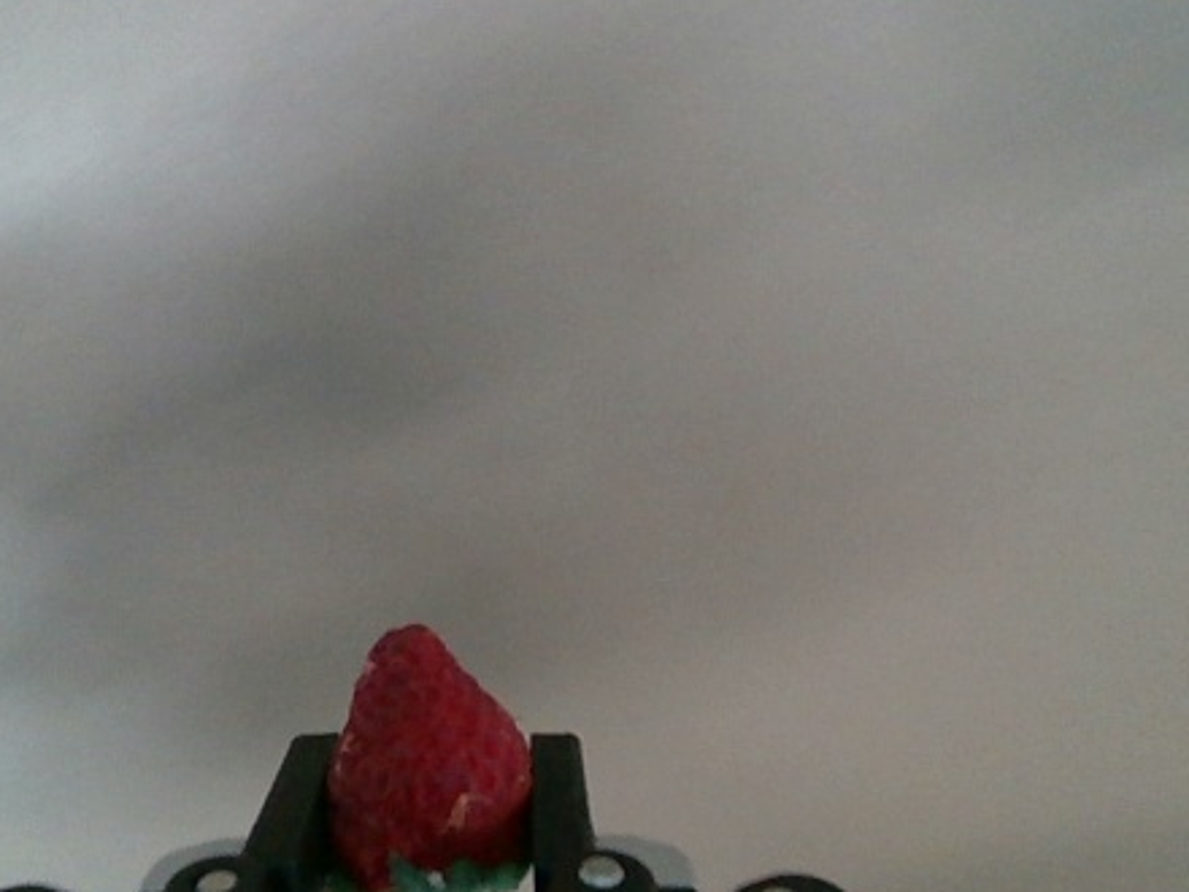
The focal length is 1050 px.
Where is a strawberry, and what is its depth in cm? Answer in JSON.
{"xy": [428, 760], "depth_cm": 13.7}
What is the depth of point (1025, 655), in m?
0.376
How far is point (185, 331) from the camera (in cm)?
36.6
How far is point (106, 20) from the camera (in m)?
0.319
